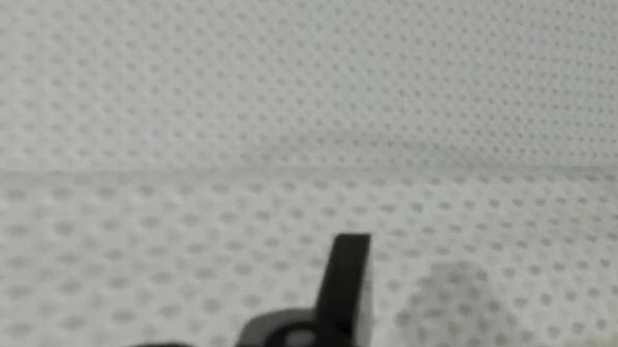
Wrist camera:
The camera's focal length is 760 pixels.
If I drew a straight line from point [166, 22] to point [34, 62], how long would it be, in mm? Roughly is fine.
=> Around 55 mm
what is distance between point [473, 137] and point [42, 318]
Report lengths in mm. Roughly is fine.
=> Around 239 mm
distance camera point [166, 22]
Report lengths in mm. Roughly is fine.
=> Around 338 mm
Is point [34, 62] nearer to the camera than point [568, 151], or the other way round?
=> Point [34, 62]
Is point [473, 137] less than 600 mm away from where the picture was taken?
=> Yep
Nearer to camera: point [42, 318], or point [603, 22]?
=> Point [42, 318]
